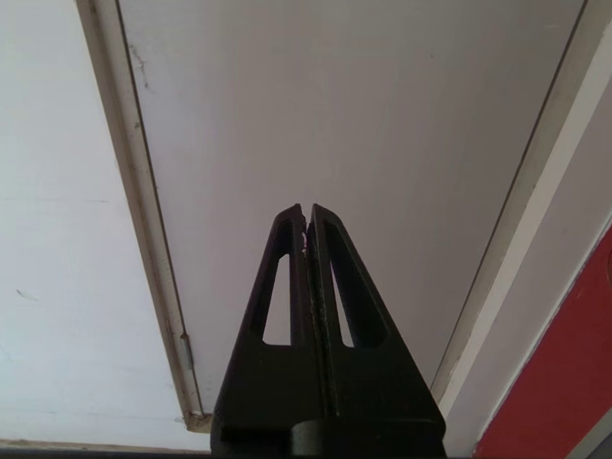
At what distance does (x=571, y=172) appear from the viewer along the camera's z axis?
561mm

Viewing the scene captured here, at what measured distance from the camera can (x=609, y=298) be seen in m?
0.596

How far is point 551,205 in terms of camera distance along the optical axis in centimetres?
59.2

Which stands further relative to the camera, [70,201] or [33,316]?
[33,316]

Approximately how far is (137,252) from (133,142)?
0.579 feet

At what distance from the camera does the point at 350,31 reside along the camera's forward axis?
48.9cm

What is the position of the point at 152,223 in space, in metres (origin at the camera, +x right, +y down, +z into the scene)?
(-0.243, -0.009, 0.646)

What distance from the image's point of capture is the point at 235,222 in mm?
648

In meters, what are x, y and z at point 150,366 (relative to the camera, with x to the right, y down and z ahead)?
(-0.319, 0.279, 0.831)

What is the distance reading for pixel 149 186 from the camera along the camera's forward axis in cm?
60.4

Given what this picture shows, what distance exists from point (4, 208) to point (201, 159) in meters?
0.310

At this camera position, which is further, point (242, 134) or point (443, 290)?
point (443, 290)

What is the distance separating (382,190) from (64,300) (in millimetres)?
573

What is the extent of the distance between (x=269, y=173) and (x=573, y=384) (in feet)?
1.802

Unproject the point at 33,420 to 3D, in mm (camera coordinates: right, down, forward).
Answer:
(-681, 477, 982)

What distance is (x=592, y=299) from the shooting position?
0.628m

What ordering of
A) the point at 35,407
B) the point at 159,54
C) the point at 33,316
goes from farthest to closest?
the point at 35,407
the point at 33,316
the point at 159,54

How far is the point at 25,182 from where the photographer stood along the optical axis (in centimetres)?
56.1

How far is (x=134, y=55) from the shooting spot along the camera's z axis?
0.493 m

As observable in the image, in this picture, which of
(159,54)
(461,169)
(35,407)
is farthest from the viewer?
(35,407)

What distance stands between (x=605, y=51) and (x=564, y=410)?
1.679 feet

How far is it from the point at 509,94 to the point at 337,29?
0.738ft
